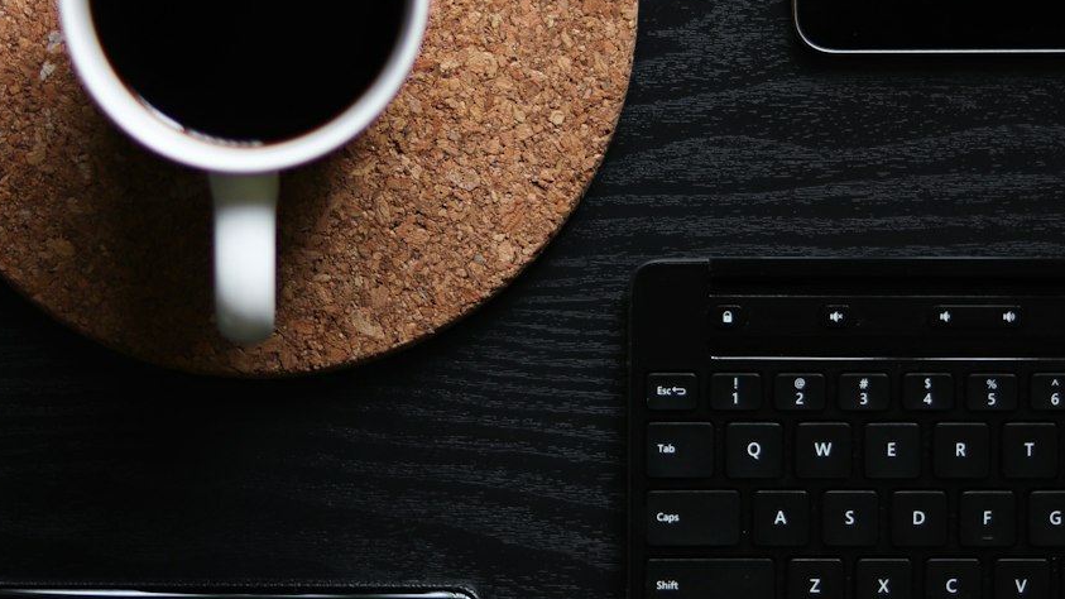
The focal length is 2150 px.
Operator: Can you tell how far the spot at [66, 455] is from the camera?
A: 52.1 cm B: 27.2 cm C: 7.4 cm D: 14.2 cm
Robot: A
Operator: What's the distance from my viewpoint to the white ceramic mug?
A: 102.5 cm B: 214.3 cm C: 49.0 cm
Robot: C
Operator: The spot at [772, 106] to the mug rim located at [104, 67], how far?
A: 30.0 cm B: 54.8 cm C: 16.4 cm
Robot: C
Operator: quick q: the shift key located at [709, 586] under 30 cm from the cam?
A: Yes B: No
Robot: B
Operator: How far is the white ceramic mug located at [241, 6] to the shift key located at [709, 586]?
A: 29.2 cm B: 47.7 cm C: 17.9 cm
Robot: C
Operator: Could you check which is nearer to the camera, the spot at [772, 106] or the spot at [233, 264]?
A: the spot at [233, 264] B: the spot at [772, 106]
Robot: A
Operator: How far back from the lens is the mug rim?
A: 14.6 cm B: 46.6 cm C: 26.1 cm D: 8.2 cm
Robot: B
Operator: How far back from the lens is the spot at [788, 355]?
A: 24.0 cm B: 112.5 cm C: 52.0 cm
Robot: C
